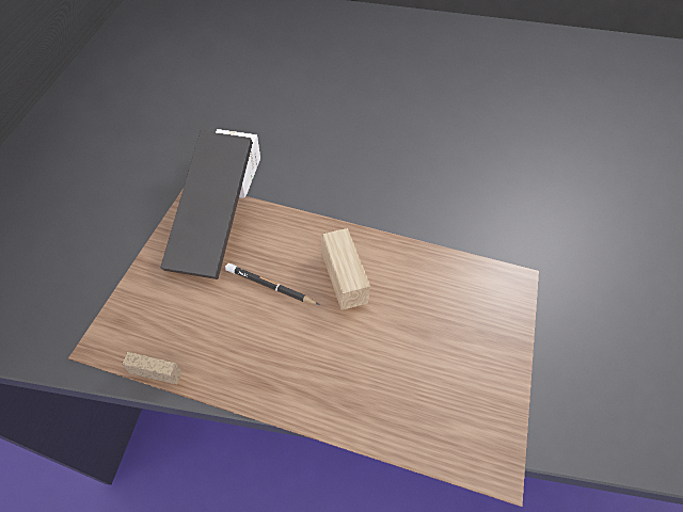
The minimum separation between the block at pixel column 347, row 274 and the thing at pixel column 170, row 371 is 18.5cm.
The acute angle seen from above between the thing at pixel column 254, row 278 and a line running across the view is 24 deg.
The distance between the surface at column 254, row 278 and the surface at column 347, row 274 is 11.5cm.
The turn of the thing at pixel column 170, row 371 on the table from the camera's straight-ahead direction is 80 deg.
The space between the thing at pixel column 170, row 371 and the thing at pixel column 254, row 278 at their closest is 12.8cm.
